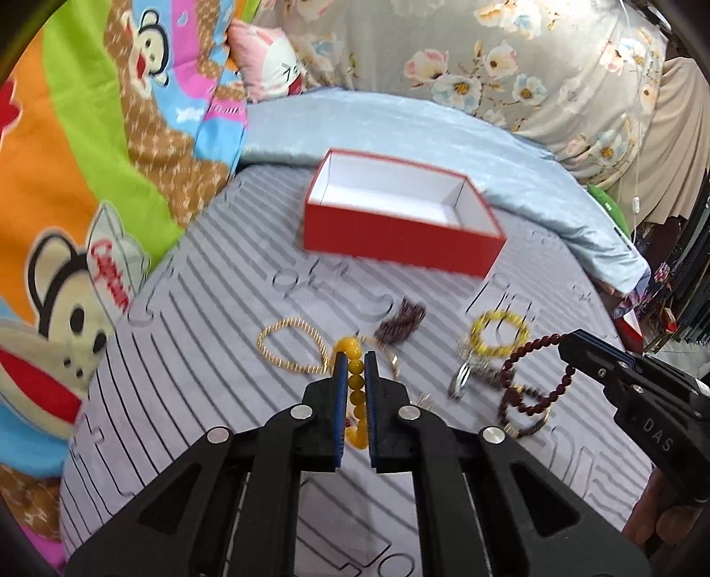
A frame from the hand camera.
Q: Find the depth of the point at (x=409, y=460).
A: Somewhere near 6.2 centimetres.
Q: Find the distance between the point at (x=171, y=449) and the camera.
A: About 14.2 centimetres.
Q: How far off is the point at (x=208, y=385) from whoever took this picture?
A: About 18.5 centimetres.
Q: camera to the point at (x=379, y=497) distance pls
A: About 14.8 centimetres from the camera.
